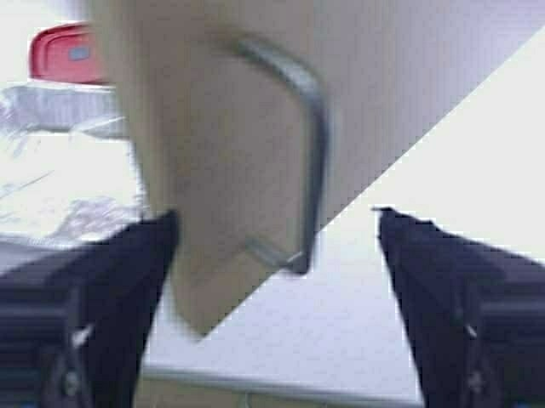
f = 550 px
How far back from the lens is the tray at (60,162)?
724 millimeters
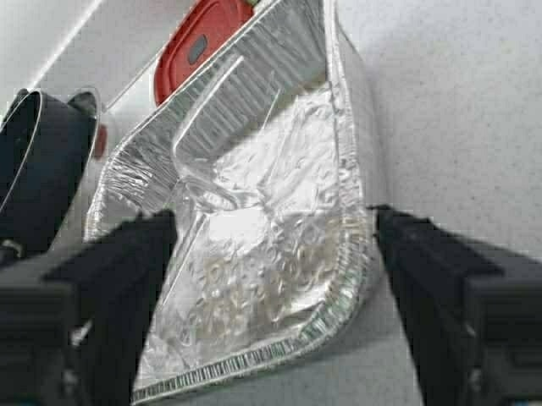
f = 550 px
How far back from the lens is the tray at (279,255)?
335 millimeters
